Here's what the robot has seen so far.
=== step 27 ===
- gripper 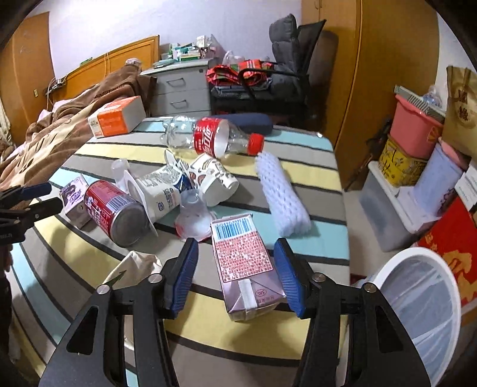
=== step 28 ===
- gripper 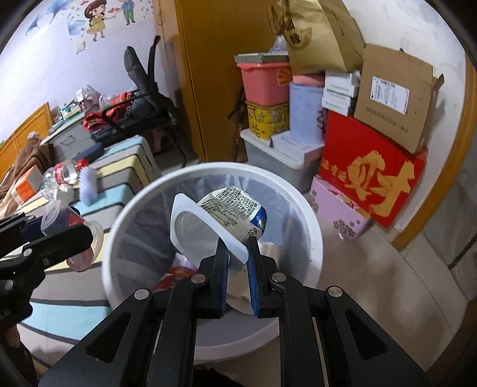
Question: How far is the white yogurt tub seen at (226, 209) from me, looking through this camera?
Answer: About 6 inches.

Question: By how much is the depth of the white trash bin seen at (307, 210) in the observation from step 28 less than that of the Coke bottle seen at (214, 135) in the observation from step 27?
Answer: 2 inches.

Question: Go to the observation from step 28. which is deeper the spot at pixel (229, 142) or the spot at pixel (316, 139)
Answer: The spot at pixel (229, 142).

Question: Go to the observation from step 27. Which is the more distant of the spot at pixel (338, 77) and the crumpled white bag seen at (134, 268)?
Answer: The spot at pixel (338, 77).

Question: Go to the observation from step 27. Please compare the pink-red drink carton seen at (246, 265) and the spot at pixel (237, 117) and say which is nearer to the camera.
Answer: The pink-red drink carton seen at (246, 265).

